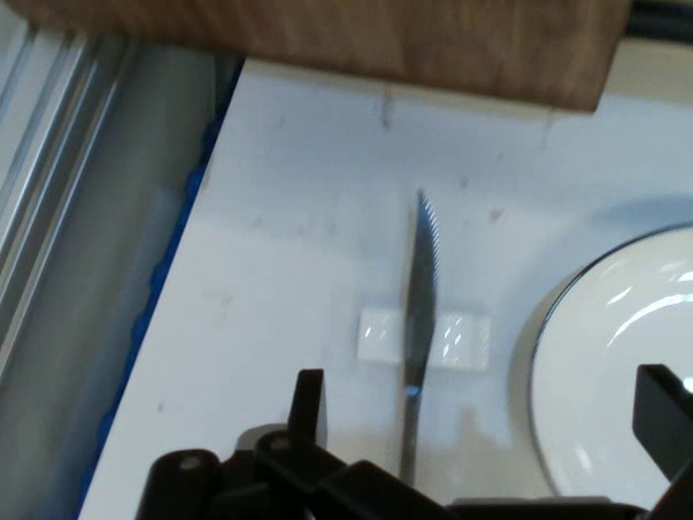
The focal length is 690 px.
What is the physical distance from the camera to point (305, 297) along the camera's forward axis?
1.378 ft

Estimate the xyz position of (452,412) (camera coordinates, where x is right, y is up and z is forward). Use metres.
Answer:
(0.059, -0.085, 0.387)

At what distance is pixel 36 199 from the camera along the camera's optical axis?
0.487m

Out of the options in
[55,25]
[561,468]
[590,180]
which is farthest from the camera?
[55,25]

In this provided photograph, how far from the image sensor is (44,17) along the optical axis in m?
0.485

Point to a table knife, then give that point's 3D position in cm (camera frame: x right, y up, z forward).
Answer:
[420,313], at (4.1, -3.0, 39.0)

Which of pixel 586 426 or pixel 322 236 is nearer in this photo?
pixel 586 426

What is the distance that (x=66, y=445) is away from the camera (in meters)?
0.642

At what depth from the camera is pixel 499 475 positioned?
0.375 m

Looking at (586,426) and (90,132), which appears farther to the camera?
(90,132)

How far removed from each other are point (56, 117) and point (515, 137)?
31.0cm

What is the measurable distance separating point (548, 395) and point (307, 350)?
5.46 inches

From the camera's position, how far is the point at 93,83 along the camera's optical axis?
0.507m

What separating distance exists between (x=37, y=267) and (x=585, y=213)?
14.79 inches

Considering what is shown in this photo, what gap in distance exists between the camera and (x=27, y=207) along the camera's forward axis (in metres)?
0.484

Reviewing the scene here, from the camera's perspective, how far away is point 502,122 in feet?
1.380

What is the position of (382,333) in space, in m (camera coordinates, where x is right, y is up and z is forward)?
(0.020, -0.041, 0.393)

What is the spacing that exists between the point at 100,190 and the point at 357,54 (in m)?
0.259
